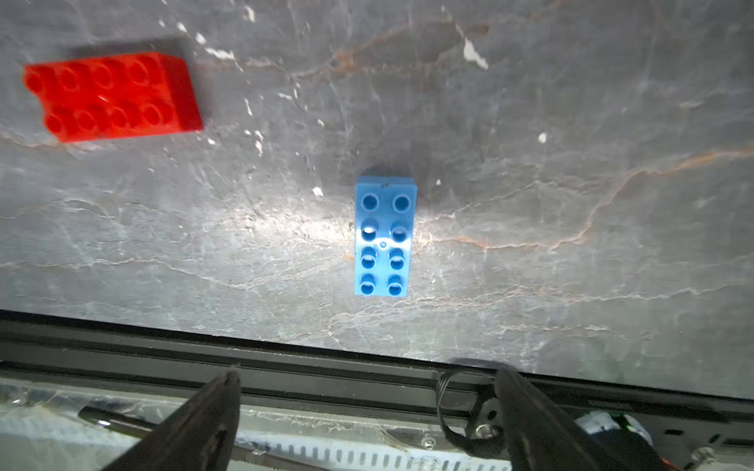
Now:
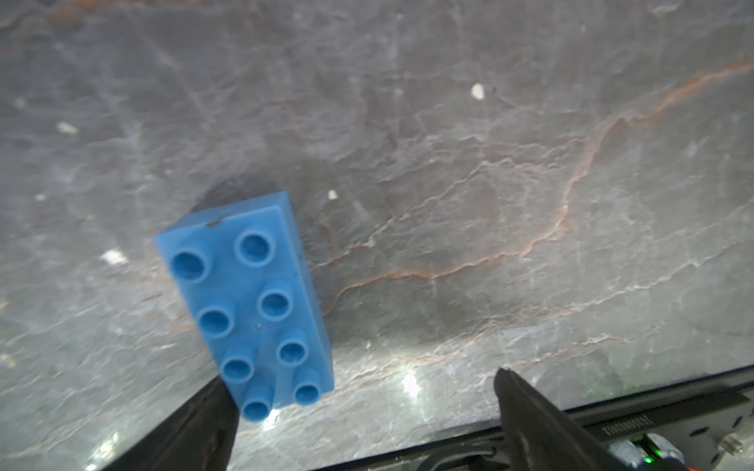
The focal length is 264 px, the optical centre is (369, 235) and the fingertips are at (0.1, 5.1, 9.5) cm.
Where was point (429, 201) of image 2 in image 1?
[495, 198]
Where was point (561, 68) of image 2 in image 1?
[603, 131]
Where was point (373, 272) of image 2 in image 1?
[449, 234]
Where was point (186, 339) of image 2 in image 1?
[335, 246]
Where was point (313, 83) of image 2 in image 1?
[445, 119]
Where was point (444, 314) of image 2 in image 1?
[487, 275]
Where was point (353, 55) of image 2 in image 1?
[471, 107]
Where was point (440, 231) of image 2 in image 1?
[498, 219]
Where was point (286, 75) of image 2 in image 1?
[432, 112]
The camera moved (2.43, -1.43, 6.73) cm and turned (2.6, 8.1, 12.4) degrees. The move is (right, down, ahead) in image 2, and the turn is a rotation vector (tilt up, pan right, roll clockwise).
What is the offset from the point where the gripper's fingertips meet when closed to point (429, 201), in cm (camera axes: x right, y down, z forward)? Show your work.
Same point in image 1: (495, 198)
Lens distortion: small
Corrected for the turn = (495, 198) rotated by (-2.6, -8.1, -12.4) degrees = (443, 191)
Disparity in x = 443 - 429 = 14 px
Pixels from centre = 443 - 369 = 74 px
Depth = (focal length * move right - pixels from centre * move ahead) / disparity = (264 * 2.43 - 74 * 6.73) / 14 = (641.52 - 498.02) / 14 = 143.5 / 14 = 10.2 cm
Right of the camera = (x - centre x) * depth / focal length = (429 - 369) * 10.2 / 264 = 2.3 cm
Down from the camera = (y - centre y) * depth / focal length = (201 - 235) * 10.2 / 264 = -1.3 cm
Offset = (right, down, depth) - fingertips = (2.3, -1.3, 10.2) - (0.1, 5.1, 9.5) = (2.2, -6.4, 0.7) cm
Is that point where the fingertips would close? no
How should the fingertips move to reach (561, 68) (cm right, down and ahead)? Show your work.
Same point in image 1: (603, 131)
Lens distortion: small
Corrected for the turn = (603, 131) rotated by (-2.6, -8.1, -12.4) degrees = (518, 115)
Disparity in y = 115 - 68 = 47 px
Pixels from centre = 115 - 235 = -120 px
Depth = (focal length * move down - pixels from centre * move ahead) / disparity = (264 * (-1.43) - (-120) * 6.73) / 47 = (-377.52 - (-807.6)) / 47 = 430.08 / 47 = 9.2 cm
Right of the camera ≈ 6.7 cm
Down from the camera ≈ -5.4 cm
Offset = (right, down, depth) - fingertips = (6.7, -5.4, 9.2) - (0.1, 5.1, 9.5) = (6.6, -10.5, -0.3) cm
Is that point where the fingertips would close? no
